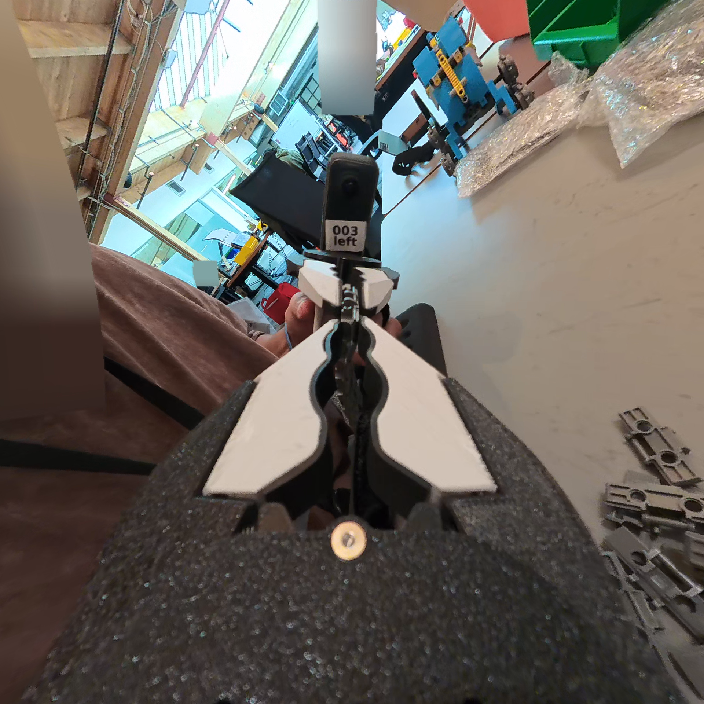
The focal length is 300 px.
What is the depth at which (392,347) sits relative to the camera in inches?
4.35

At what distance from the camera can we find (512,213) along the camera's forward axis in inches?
12.65

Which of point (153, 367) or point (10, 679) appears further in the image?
point (153, 367)

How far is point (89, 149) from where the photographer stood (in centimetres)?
426.2

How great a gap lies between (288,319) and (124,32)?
18.659 ft

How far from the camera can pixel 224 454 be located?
71 mm

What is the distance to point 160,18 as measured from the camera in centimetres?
338.0

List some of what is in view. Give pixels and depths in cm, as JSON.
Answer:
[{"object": "blue built model", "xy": [453, 84], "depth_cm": 40.1}, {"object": "green bin", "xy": [579, 30], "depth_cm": 32.2}]

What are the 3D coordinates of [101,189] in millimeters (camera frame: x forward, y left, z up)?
(4585, 3896, 2524)

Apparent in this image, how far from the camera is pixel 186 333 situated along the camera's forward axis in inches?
12.30

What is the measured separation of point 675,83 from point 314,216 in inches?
44.86

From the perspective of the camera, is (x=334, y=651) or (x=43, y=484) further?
(x=43, y=484)

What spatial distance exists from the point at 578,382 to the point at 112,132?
6129 mm

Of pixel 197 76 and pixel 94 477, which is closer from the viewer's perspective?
pixel 94 477

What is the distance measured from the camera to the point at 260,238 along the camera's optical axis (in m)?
3.47

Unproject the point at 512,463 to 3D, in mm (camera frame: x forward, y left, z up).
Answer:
(69, -37, -26)

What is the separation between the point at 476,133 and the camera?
50.9cm

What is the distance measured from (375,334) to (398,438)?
0.169 feet
